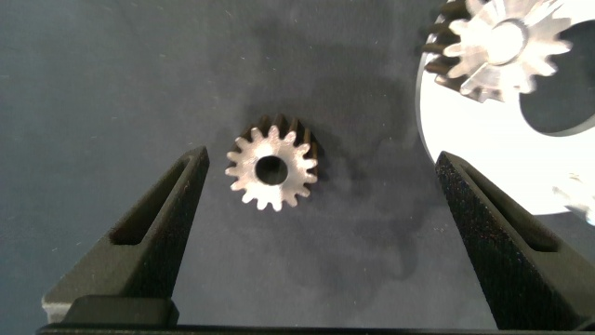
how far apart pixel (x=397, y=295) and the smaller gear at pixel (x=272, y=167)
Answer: About 0.126 m, straight-line.
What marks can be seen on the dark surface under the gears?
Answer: Small pale specks and scuffs
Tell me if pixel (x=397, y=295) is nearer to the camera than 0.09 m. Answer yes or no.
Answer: no
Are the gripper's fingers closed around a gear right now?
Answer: No, the fingers are open and apart.
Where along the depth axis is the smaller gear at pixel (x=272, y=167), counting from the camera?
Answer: 0.148 m.
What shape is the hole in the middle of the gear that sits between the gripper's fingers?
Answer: The hole is round.
